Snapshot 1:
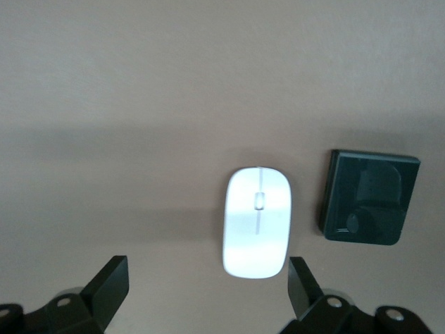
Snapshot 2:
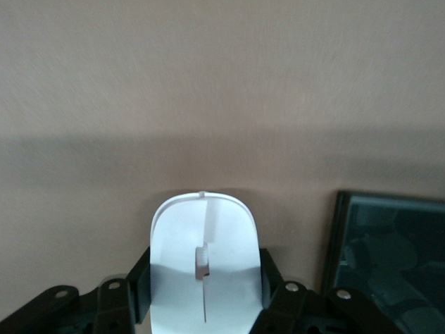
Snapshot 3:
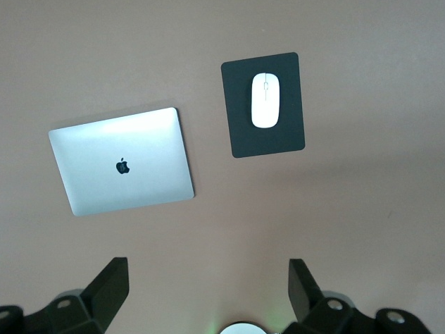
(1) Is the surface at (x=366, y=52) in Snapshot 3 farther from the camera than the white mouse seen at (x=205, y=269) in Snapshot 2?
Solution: Yes.
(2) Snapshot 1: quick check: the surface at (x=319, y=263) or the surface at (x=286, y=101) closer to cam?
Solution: The surface at (x=286, y=101).
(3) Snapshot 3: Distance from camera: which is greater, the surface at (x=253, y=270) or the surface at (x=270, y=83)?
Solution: The surface at (x=253, y=270).
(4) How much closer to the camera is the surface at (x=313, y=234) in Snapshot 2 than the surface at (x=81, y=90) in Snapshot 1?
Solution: 8.2 centimeters.
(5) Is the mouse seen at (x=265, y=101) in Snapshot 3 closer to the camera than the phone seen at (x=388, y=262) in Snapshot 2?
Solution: No.
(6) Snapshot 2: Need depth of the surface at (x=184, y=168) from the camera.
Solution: 15.5 centimeters.
